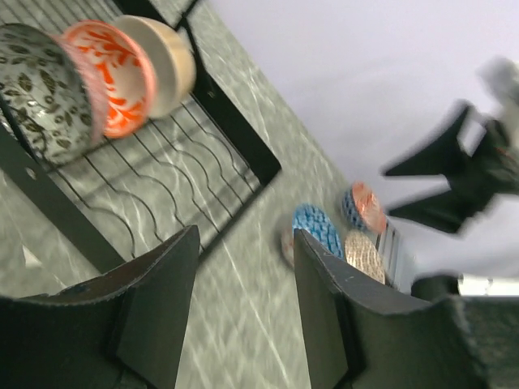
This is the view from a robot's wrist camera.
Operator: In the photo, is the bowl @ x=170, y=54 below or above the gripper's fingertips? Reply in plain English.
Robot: In the photo, the bowl @ x=170, y=54 is above the gripper's fingertips.
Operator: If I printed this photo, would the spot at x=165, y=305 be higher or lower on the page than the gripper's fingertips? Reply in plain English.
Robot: The spot at x=165, y=305 is lower in the photo.
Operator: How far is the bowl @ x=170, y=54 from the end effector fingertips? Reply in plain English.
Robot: Distance from the claw tips to the bowl @ x=170, y=54 is estimated at 10.6 inches.
